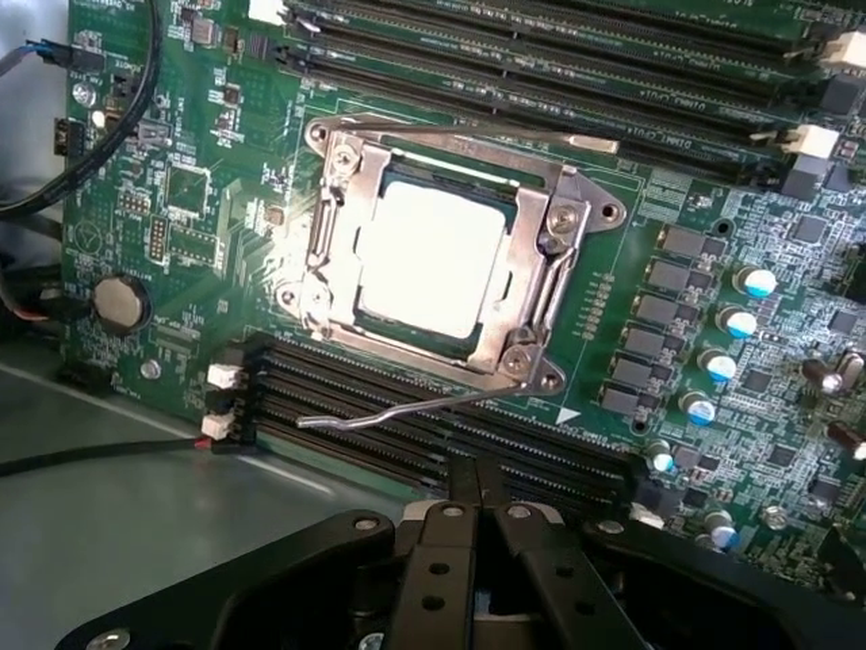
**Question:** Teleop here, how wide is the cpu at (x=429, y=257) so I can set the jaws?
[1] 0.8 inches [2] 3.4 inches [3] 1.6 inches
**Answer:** 3

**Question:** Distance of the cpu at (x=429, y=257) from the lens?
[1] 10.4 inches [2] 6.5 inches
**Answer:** 2

